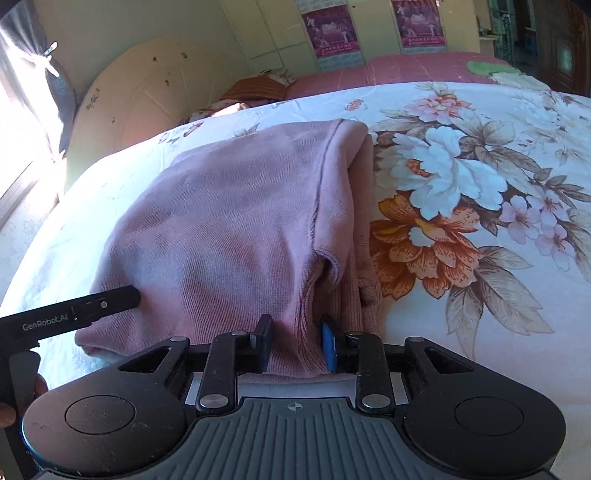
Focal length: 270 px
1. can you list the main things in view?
there's a folded pink cloth on a white floral sheet, a black gripper, part of a hand, a curtain, and two posters on the back wall.
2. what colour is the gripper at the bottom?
black and dark grey
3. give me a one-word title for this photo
laundry
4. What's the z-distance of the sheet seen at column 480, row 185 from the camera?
From the viewpoint of this photo, the sheet seen at column 480, row 185 is 195 mm away.
